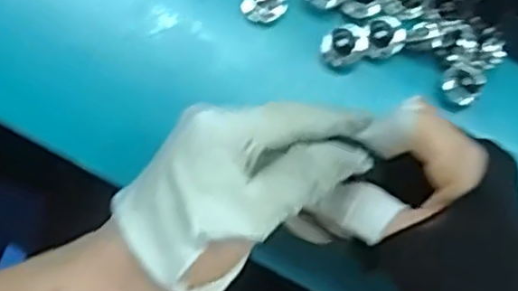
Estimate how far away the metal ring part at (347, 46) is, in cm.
40.8
